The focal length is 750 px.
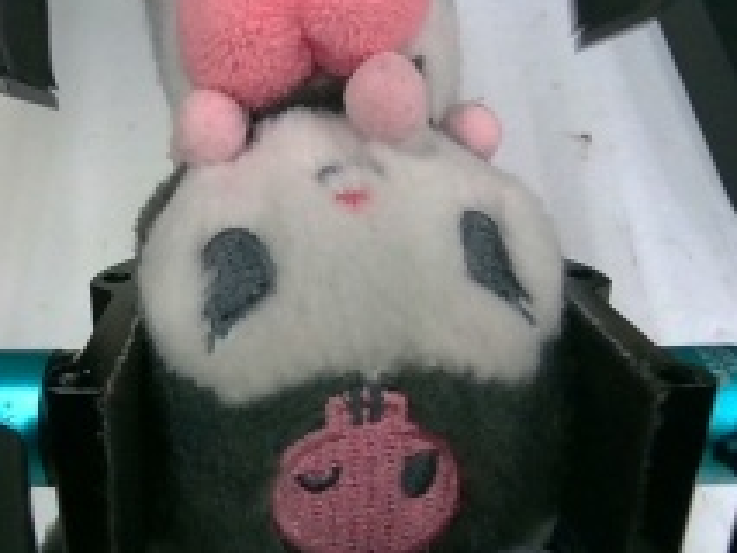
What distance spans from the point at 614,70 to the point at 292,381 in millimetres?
305

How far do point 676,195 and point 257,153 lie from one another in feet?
0.880

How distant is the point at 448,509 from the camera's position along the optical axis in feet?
0.215

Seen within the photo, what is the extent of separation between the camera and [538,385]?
7.2 centimetres

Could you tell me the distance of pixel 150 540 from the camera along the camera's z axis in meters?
0.067

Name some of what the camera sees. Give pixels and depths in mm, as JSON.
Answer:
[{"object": "plush toy", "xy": [333, 267], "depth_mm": 64}]

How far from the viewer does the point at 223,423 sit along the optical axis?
2.41 inches

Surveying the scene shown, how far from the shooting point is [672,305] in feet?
0.935

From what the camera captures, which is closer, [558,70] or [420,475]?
[420,475]

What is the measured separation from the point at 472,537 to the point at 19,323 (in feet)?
0.772

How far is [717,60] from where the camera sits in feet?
0.989

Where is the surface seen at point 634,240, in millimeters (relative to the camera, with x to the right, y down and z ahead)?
(97, -13, 296)

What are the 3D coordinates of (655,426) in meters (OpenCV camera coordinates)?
(0.024, 0.013, 0.068)

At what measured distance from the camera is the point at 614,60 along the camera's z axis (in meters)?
0.333

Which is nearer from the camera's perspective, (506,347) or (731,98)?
(506,347)

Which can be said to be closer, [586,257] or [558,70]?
[586,257]

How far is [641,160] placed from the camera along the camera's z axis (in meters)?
0.312

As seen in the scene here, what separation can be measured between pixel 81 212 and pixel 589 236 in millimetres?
193
